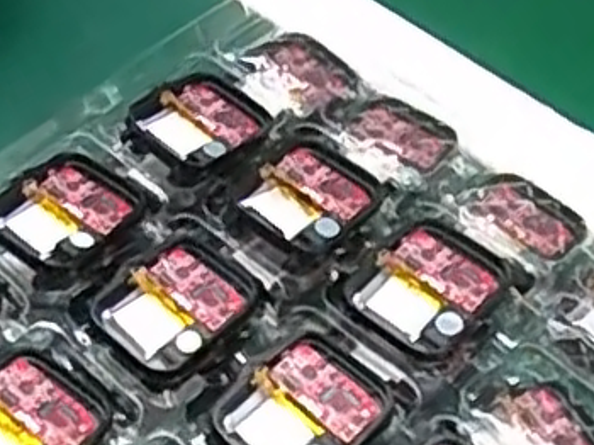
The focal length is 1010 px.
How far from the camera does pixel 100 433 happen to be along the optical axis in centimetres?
26.8

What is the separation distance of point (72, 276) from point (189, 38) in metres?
0.108

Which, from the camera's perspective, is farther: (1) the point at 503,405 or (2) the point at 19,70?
(2) the point at 19,70

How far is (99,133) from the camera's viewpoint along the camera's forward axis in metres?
0.337

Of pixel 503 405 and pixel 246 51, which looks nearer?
pixel 503 405

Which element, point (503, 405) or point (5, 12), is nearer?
point (503, 405)

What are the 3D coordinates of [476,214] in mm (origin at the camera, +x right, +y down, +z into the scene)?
(57, -2, 330)

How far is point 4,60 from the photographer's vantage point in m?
0.398

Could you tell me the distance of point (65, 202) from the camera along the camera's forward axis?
1.024 feet

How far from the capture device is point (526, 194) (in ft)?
1.102

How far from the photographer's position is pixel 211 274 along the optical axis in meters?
0.301

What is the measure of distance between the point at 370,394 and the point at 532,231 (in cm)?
8.7

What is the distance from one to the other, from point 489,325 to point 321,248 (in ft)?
0.177

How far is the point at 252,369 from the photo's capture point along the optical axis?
28.1 cm

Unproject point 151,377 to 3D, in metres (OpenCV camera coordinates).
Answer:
(-0.041, 0.043, 0.281)

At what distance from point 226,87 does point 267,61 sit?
2.3 cm

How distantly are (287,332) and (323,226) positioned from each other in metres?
0.038

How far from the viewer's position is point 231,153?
330mm

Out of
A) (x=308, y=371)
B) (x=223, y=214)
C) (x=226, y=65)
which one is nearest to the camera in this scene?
(x=308, y=371)

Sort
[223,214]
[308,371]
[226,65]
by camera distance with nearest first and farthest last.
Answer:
[308,371] < [223,214] < [226,65]

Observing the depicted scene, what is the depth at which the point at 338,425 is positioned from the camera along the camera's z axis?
273mm

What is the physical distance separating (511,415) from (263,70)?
6.00 inches

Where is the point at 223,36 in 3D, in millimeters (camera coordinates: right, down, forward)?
(-27, -68, 369)
